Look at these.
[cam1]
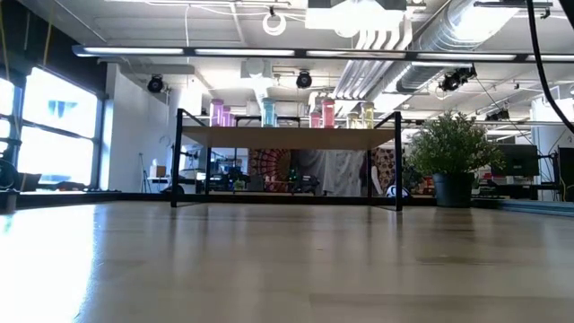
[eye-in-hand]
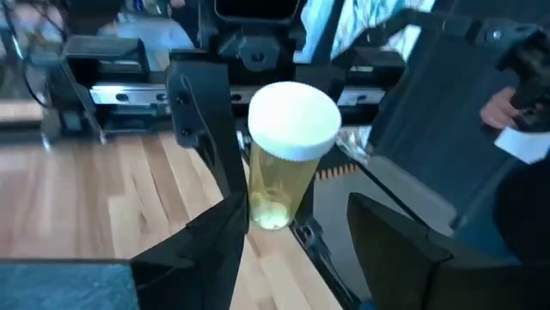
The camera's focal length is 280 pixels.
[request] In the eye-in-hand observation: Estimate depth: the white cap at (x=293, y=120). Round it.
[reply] About 8 cm.
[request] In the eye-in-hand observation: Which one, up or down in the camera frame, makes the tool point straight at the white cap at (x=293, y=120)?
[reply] In the picture, up.
